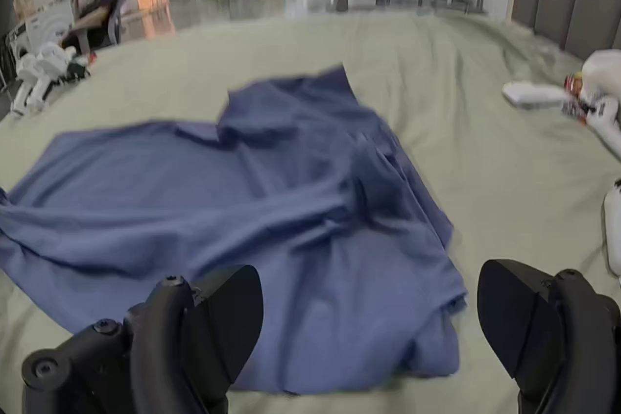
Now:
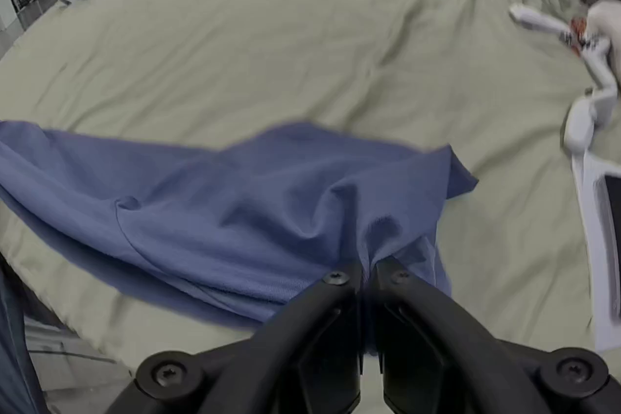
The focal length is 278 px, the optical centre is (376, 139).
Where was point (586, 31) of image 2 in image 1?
[584, 90]
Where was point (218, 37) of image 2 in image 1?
[162, 200]
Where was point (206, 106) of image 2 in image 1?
hidden
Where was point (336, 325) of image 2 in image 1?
on the gripper
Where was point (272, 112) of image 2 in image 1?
hidden
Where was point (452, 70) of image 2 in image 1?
[470, 211]
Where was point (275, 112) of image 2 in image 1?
hidden
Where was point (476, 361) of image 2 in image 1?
on the gripper
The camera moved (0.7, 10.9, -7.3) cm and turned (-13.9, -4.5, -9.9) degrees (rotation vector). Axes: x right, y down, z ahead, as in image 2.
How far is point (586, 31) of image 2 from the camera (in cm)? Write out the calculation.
Same point in image 1: (584, 90)
Lens distortion: too large to triangulate
Depth ≈ 43.9 cm
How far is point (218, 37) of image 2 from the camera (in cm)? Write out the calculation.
Same point in image 1: (162, 200)
Lens distortion: too large to triangulate
Depth ≈ 33.4 cm
